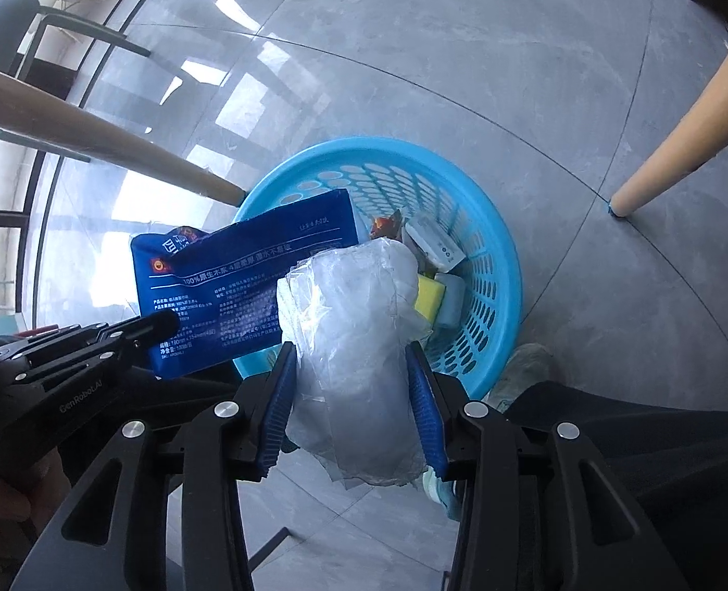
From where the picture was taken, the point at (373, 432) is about 4.1 inches away.
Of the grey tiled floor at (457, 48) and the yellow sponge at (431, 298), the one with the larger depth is the grey tiled floor.
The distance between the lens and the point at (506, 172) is 16.9 inches.
